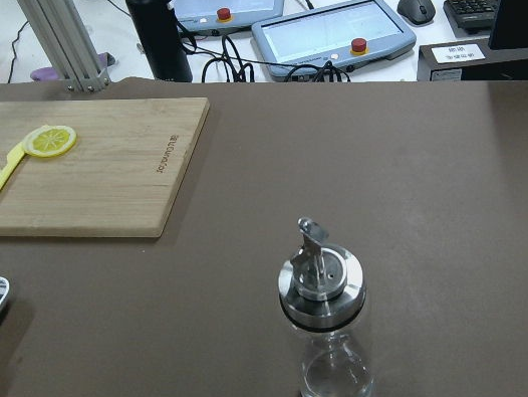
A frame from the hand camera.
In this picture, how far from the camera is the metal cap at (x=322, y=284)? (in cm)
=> 27.1 cm
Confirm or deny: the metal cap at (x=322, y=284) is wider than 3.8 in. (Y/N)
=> N
